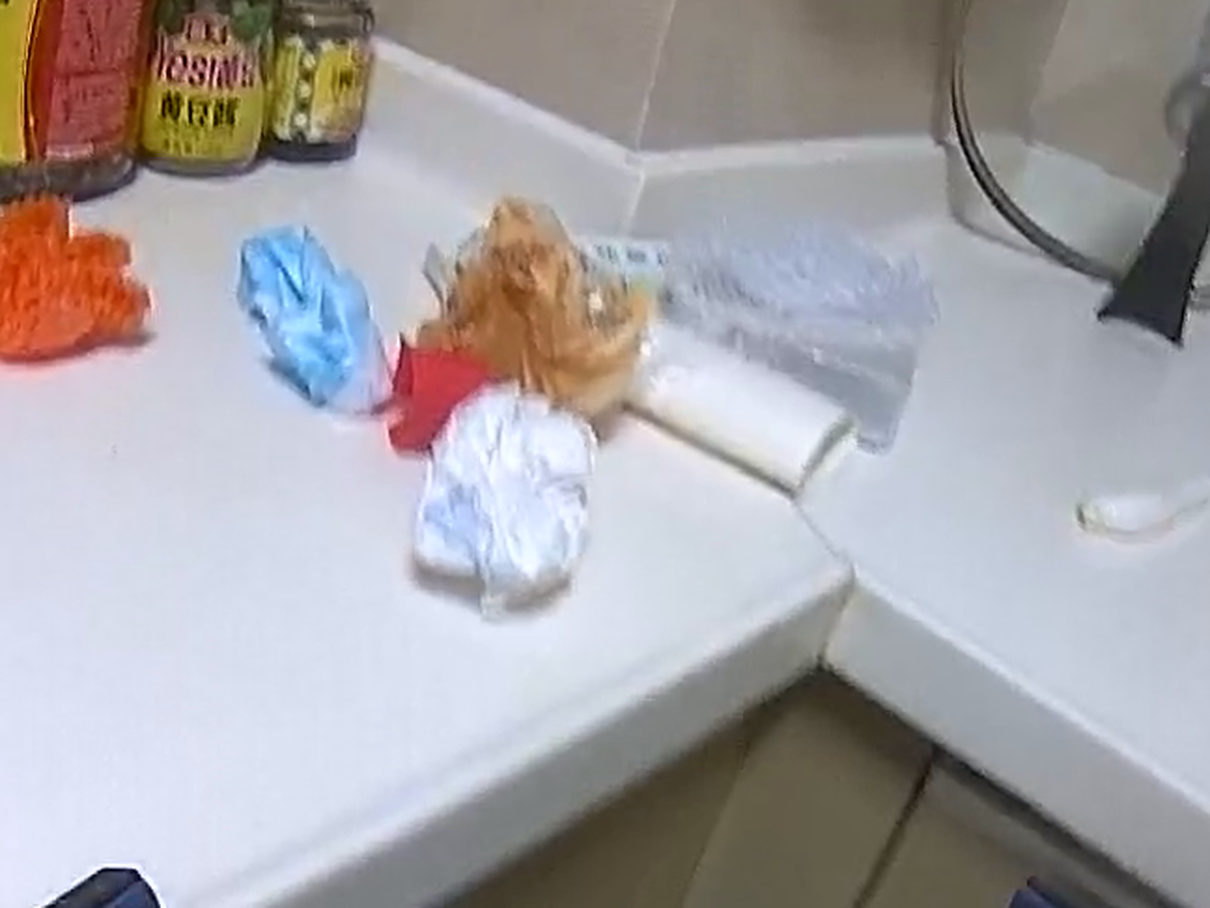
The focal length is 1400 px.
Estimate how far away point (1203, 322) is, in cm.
87.3
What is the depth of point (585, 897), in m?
0.50
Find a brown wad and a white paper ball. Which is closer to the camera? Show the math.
Brown wad: at (542, 301), depth ≈ 44.6 cm
White paper ball: at (508, 503), depth ≈ 39.4 cm
Depths: 39.4 < 44.6
Closer to the camera: white paper ball
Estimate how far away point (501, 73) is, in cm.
67.0
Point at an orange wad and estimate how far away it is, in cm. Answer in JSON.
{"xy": [47, 279], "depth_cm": 43.9}
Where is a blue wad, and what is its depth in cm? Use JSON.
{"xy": [309, 311], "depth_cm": 48.5}
